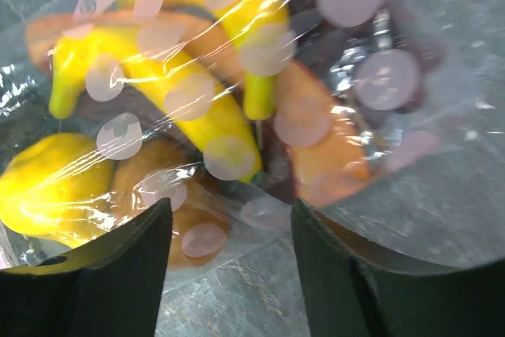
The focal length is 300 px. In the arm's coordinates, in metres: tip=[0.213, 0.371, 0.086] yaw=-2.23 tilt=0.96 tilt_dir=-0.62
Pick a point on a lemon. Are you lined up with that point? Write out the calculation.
Lemon: pixel (53, 182)
Spot straight below the gripper: (234, 202)
Gap right in the image ≈ -0.101 m
Gap up in the image ≈ 0.011 m
Image right, in the arm's axes = (cos(yaw), sin(yaw)) = (cos(-2.23), sin(-2.23)) = (-0.612, -0.790)
Image up, in the arm's axes = (-sin(yaw), cos(yaw)) = (0.790, -0.612)
Move = gap right × image right + gap up × image up = -0.101 × (-0.612, -0.790) + 0.011 × (0.790, -0.612) = (0.071, 0.073) m
Target = tip + move = (0.213, 0.371) + (0.071, 0.073) = (0.284, 0.444) m
Distance to move = √(0.071² + 0.073²) = 0.102 m
Lined up (within 0.02 m)? 0.102 ≥ 0.02, so no
